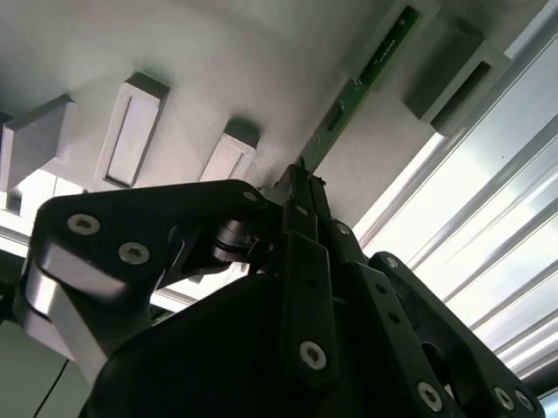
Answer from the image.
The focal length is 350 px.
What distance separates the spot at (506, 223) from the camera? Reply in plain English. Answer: The range from the camera to the spot at (506, 223) is 8.0 inches.
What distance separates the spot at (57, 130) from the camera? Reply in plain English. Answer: The range from the camera to the spot at (57, 130) is 6.5 inches.
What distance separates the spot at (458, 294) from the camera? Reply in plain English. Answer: The range from the camera to the spot at (458, 294) is 9.3 inches.
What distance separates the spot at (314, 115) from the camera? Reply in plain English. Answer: The range from the camera to the spot at (314, 115) is 6.4 inches.
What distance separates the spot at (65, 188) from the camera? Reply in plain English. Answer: The range from the camera to the spot at (65, 188) is 7.9 inches.
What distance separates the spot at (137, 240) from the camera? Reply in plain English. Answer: The range from the camera to the spot at (137, 240) is 3.1 inches.
